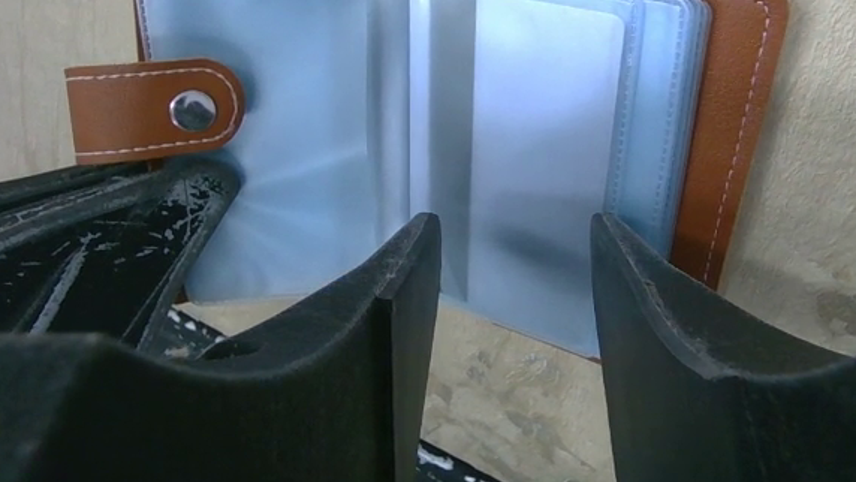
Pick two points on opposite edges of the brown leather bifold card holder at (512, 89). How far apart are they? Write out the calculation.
True span: about 15.0 cm
Edge pixels: (68, 79), (747, 174)
Apparent span = sqrt((747 - 68)^2 + (174 - 79)^2) = 686 px
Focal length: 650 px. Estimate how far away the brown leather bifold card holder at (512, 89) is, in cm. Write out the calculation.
Depth = focal length * true span / apparent span = 650 * 15.0 / 686 = 14.2 cm
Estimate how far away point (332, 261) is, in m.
0.181
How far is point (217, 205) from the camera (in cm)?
16.2
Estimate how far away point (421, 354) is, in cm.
11.8
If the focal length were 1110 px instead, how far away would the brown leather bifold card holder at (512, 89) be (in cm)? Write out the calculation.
Depth = focal length * true span / apparent span = 1110 * 15.0 / 686 = 24.3 cm
